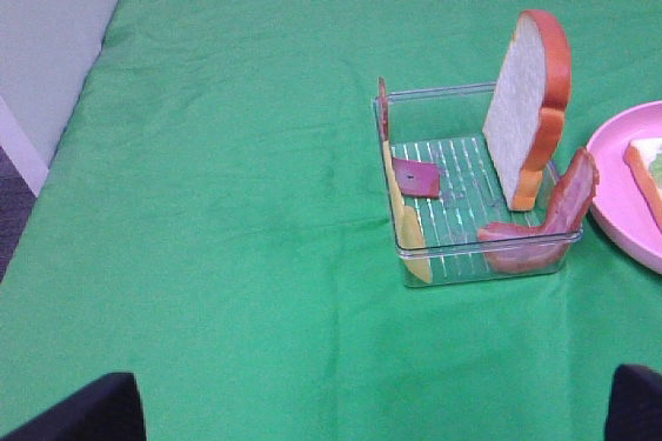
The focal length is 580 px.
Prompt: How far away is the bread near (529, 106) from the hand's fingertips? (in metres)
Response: 0.363 metres

